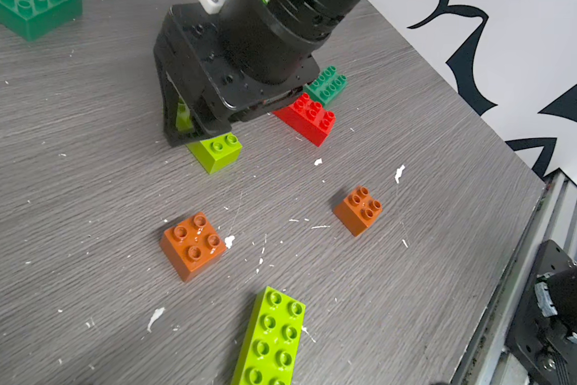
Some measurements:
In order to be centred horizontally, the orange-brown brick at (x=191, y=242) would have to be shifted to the right.
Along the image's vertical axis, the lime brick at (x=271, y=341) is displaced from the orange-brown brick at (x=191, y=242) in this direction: down.
